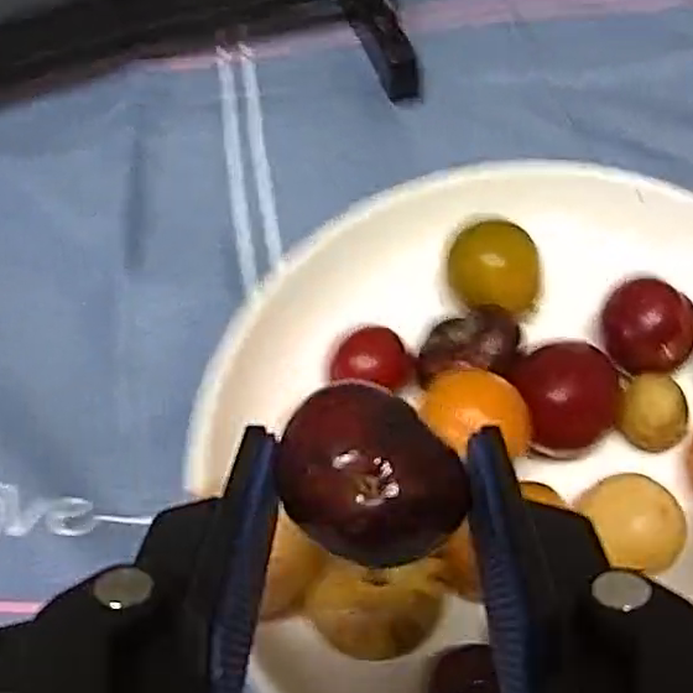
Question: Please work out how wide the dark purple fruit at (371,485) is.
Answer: Somewhere near 3.0 cm.

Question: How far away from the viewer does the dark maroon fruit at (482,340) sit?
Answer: Estimated at 25.7 cm.

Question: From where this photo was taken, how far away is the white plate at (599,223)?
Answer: 31.3 cm.

